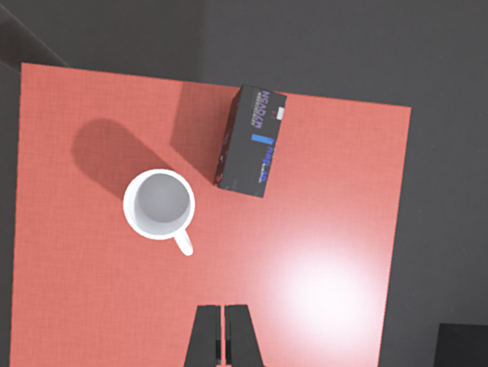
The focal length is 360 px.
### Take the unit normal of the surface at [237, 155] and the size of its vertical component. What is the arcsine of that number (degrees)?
about 90 degrees

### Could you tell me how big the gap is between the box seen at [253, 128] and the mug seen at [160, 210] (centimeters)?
about 3.2 centimetres

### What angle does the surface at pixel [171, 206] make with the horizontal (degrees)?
about 0 degrees

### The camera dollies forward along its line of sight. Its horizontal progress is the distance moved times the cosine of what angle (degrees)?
about 80 degrees

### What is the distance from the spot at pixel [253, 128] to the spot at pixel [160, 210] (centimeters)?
about 17.6 centimetres

